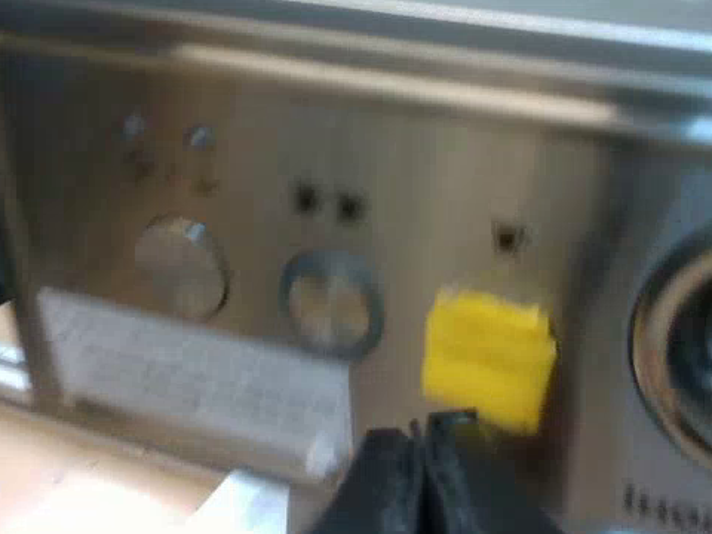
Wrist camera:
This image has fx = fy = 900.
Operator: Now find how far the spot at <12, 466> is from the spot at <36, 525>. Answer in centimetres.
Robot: About 5.1 centimetres apart.
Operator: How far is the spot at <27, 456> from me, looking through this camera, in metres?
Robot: Maybe 0.521 metres.
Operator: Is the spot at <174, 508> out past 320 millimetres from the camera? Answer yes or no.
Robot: Yes
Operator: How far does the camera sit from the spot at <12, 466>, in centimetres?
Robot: Approximately 51.4 centimetres.
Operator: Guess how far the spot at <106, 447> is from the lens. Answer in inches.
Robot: 20.7 inches, roughly.
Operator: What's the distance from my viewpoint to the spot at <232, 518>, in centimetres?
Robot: Looks like 41.0 centimetres.
